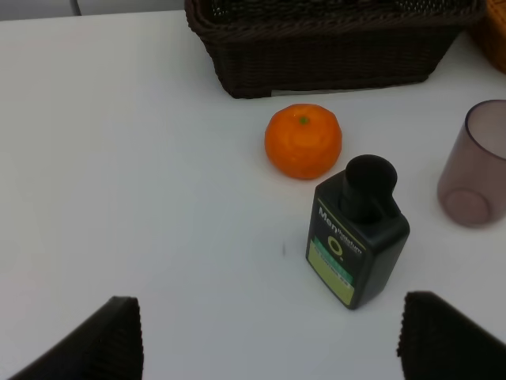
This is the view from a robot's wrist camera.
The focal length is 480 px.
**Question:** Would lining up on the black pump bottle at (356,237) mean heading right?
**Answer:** Yes.

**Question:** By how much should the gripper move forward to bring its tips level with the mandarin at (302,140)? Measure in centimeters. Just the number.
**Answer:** 31.7

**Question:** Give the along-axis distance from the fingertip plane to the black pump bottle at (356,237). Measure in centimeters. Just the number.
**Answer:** 17.9

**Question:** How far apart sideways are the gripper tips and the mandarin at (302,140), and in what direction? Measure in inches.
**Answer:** 1.6 right

